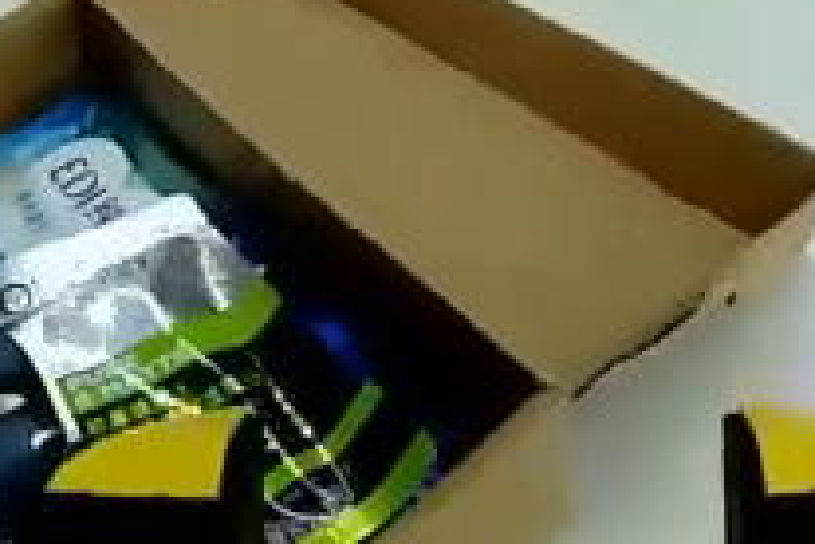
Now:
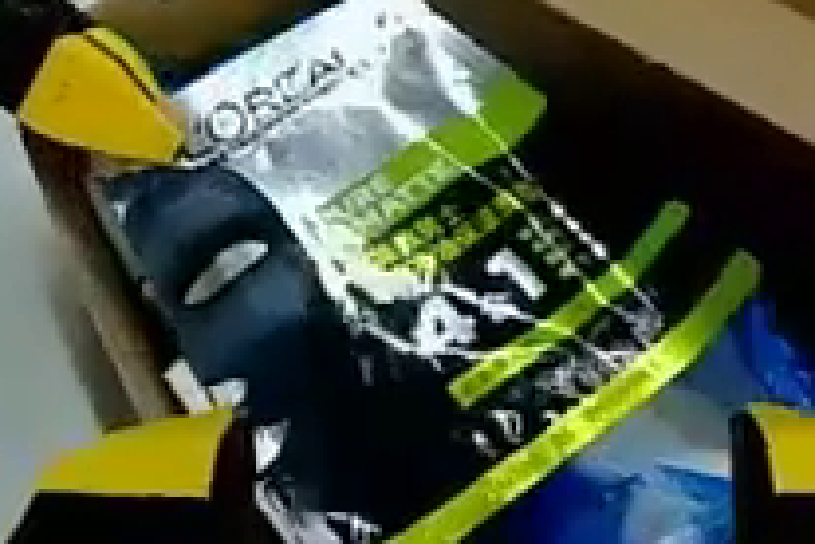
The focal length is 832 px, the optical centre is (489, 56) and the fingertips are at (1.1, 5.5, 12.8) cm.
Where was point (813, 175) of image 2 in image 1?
[417, 300]
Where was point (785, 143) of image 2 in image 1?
[395, 269]
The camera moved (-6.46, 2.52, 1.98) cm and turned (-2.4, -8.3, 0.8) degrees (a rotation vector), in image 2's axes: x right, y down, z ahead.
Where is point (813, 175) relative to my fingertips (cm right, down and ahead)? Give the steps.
Same point in image 1: (417, 300)
Lens distortion: too large to triangulate
Depth by eye ≈ 18.6 cm
Right of the camera ≈ 7.7 cm
Down from the camera ≈ 2.8 cm
Offset = (right, down, depth) - fingertips = (7.7, 2.8, 18.6) - (1.1, 5.5, 12.8) = (6.6, -2.7, 5.8) cm
Would the fingertips close on that exact spot? no
